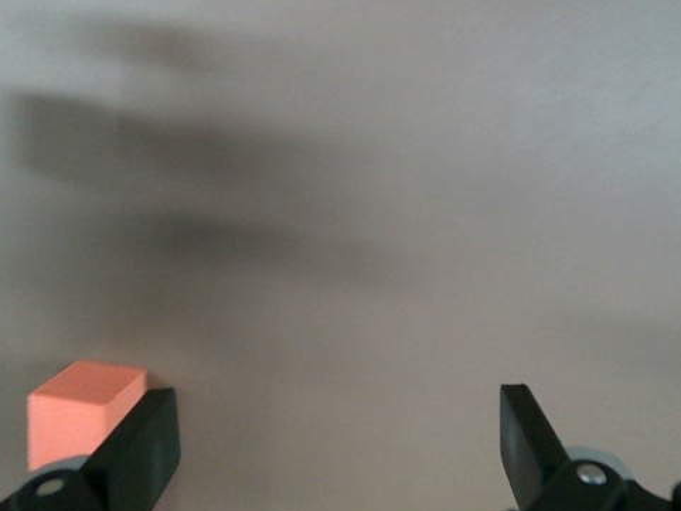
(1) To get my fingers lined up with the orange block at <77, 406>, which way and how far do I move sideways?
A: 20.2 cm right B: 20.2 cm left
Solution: B: 20.2 cm left
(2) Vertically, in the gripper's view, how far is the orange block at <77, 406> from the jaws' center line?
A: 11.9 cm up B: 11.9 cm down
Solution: B: 11.9 cm down
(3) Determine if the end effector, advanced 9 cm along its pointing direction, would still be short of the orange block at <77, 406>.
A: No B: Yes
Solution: B: Yes
